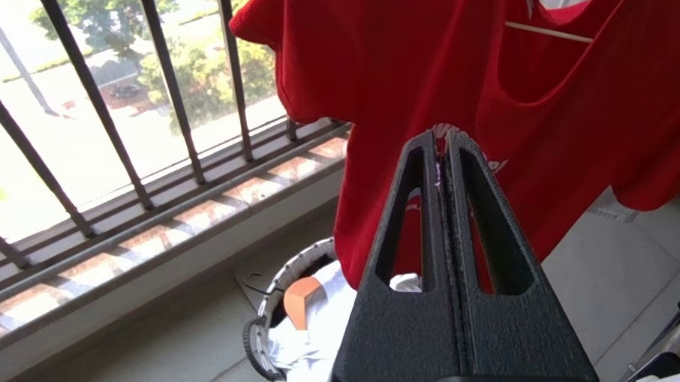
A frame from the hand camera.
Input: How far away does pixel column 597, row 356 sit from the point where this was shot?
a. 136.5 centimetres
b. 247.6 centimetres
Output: a
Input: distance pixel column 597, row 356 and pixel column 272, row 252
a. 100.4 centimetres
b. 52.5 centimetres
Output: a
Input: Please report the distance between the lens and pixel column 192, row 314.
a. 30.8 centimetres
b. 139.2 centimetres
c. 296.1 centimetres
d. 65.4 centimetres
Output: b
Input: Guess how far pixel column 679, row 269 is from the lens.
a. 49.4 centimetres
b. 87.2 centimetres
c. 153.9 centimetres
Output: c
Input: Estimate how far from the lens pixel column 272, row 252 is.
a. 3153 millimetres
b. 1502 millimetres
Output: b
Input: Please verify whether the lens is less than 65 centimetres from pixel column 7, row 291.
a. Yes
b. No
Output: b
